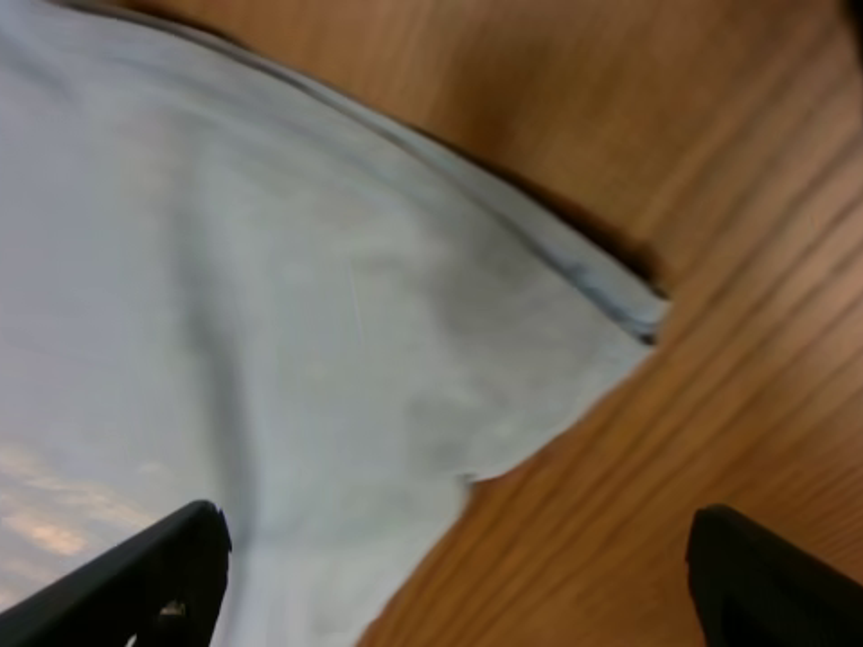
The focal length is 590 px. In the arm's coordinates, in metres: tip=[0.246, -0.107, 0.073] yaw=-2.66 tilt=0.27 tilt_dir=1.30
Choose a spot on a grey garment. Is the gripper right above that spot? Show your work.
Grey garment: pixel (240, 308)
Where the gripper would land: (516, 270)
Gap right in the image ~ -0.090 m
Gap up in the image ~ -0.026 m
Image right, in the arm's axes = (cos(yaw), sin(yaw)) = (cos(-2.66), sin(-2.66)) = (-0.886, -0.463)
Image up, in the arm's axes = (-sin(yaw), cos(yaw)) = (0.463, -0.886)
Move = gap right * image right + gap up * image up = -0.090 * (-0.886, -0.463) + (-0.026) * (0.463, -0.886) = (0.068, 0.065) m
Target = tip + move = (0.246, -0.107) + (0.068, 0.065) = (0.314, -0.042) m
Distance to move = sqrt(0.068**2 + 0.065**2) = 0.094 m
Lined up (within 0.02 m)? 0.094 >= 0.02, so no
